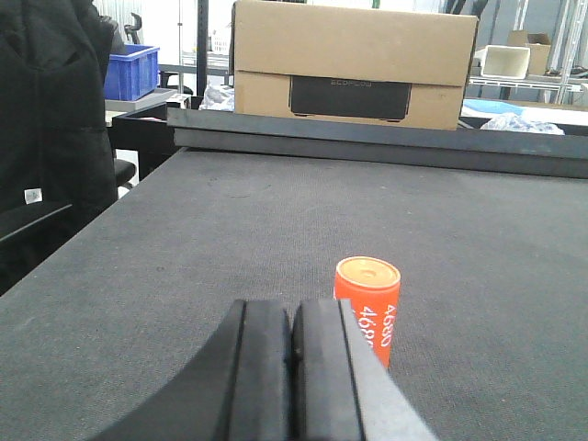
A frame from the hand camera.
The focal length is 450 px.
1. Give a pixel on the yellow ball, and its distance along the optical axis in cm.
I can't tell, because I don't see any yellow ball.
2. From the camera's viewpoint, is the surface at <107, 287> closer in than the dark jacket? Return a boolean.
true
